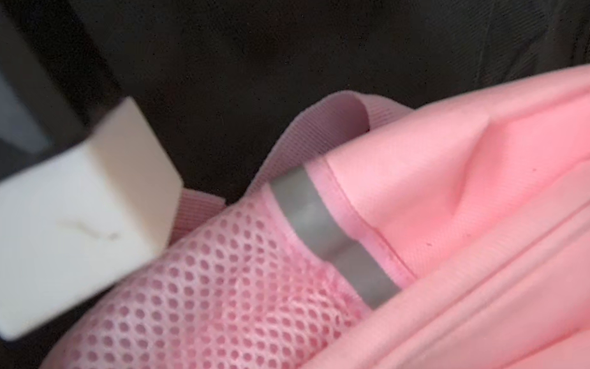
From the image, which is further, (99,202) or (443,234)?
(443,234)

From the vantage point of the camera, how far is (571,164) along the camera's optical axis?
9.3 centimetres

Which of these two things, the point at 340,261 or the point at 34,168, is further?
the point at 340,261

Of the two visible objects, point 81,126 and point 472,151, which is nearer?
point 81,126

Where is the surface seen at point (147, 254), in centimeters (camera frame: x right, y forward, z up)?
(-2.2, 7.2, -1.0)

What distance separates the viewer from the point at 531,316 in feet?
0.302

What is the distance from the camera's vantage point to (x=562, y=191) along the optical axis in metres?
0.088

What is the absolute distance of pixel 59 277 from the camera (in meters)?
0.070

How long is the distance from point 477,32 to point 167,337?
141 millimetres

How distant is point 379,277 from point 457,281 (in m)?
0.018

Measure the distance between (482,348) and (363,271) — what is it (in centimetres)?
3.3

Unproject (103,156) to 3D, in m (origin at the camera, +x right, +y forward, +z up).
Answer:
(-0.026, 0.067, 0.004)

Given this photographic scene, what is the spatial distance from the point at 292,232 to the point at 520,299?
0.054 m

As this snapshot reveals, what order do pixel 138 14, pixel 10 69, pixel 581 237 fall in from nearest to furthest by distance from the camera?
pixel 10 69
pixel 581 237
pixel 138 14

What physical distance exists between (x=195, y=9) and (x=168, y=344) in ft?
0.322

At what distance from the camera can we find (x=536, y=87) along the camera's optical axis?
93 millimetres

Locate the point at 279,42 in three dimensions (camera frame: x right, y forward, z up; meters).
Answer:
(-0.004, 0.156, 0.046)

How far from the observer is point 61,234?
0.222 feet

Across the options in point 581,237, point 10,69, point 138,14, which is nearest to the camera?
point 10,69

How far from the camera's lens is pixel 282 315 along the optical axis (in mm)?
94

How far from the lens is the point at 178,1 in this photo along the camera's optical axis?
14.5cm

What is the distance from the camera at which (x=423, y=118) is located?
9.7 cm
